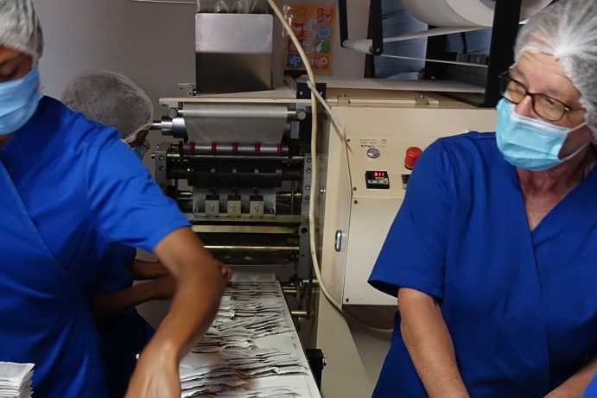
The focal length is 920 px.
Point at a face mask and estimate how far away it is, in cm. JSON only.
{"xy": [530, 140], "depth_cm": 180.4}
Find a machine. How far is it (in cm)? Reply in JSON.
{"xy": [244, 182], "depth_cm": 246.6}
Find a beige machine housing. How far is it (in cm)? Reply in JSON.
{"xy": [387, 153], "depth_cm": 231.0}
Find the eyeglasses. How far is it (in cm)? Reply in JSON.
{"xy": [536, 100], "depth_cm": 179.1}
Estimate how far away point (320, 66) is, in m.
3.300
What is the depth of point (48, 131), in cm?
175.8
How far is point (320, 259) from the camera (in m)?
2.455
